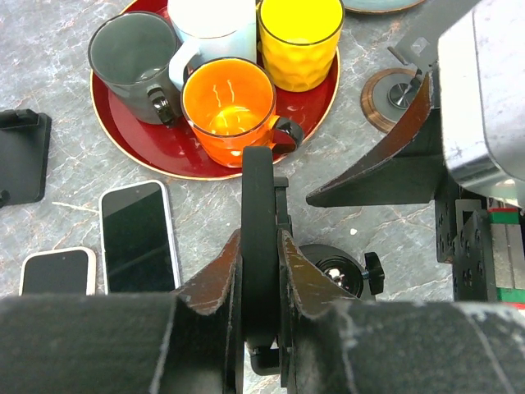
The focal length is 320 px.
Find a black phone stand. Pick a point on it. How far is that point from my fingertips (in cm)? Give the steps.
Where the fingertips would meet: pixel (263, 238), depth: about 14.9 cm
Black phone stand: pixel (25, 127), depth: about 39.0 cm
Forward = object depth - fingertip depth = 39.0 - 14.9 = 24.1 cm
Right of the fingertips: about -29.5 cm
Down from the fingertips: about -10.5 cm
Total distance = sqrt(forward^2 + right^2 + down^2) = sqrt(24.1^2 + (-29.5)^2 + (-10.5)^2) = 39.5 cm
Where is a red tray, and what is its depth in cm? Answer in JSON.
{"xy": [172, 152], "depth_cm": 37.5}
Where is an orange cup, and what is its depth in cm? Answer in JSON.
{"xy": [228, 96], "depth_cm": 35.9}
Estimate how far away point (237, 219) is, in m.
0.355
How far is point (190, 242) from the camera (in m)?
0.349
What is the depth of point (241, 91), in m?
0.350
